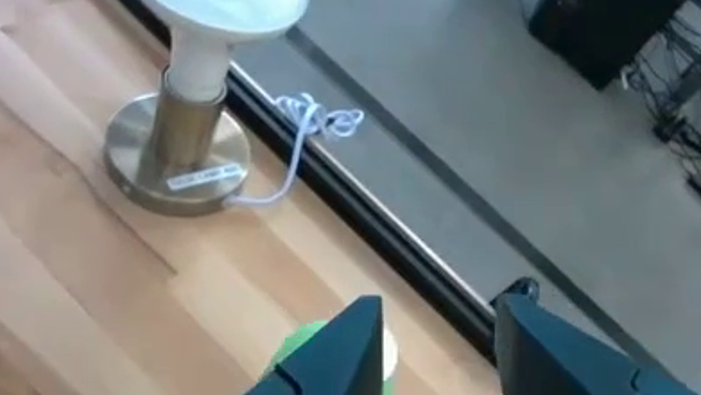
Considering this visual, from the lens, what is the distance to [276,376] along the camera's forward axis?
73mm

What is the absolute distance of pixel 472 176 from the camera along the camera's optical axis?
1890mm

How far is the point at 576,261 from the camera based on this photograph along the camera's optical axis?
1.83m

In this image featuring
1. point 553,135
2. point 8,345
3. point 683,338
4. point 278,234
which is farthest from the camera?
point 553,135

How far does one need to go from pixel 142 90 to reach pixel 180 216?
118 mm

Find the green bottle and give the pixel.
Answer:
(298, 340)

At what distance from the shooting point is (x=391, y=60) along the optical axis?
210.4 centimetres

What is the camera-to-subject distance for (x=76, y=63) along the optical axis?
452mm

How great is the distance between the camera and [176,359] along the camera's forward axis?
0.35 meters

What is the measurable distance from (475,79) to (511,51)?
354 millimetres

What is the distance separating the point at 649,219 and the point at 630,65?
2.851 feet

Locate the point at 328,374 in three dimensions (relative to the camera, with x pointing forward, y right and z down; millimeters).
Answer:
(73, -3, 22)

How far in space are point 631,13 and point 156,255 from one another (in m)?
2.44

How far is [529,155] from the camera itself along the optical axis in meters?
2.08

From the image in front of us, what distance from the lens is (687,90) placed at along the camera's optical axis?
253.9 cm

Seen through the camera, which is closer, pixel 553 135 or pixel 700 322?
pixel 700 322

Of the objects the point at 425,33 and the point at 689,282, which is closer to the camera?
the point at 689,282

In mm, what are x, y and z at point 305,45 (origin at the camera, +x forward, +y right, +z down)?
(1974, -143, -498)
